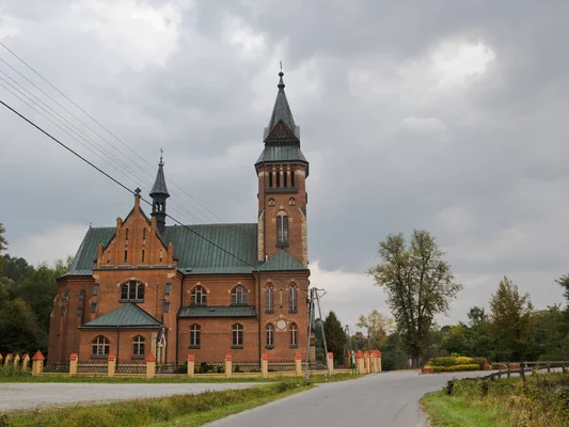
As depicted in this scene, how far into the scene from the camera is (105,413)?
49.5 feet

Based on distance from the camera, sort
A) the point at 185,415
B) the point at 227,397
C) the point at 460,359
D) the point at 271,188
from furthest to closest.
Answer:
the point at 271,188 → the point at 460,359 → the point at 227,397 → the point at 185,415

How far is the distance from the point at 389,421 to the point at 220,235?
42.0 meters

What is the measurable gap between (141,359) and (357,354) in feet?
59.4

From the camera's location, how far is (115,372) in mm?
44355

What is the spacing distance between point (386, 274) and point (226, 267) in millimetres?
17479

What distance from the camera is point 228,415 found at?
1775 centimetres

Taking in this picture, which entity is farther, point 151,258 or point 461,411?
point 151,258

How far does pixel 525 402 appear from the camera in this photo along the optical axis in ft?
52.8

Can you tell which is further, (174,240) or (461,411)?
(174,240)

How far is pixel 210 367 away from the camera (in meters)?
46.7

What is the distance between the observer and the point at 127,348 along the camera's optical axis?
1811 inches

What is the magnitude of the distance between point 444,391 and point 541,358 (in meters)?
50.9

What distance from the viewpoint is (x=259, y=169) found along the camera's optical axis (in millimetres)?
55683

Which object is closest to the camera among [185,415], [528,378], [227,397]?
[185,415]

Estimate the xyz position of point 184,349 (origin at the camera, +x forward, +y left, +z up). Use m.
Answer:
(50.50, 9.11, -12.35)

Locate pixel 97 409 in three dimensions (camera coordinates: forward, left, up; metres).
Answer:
(15.78, 5.31, -5.57)

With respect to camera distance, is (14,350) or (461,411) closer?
(461,411)

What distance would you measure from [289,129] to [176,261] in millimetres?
17126

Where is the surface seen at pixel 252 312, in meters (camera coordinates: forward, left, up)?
(50.99, 2.93, -9.03)

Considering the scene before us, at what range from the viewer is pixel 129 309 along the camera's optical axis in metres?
48.1

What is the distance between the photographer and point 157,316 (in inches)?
1935

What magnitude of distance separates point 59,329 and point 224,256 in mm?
17026
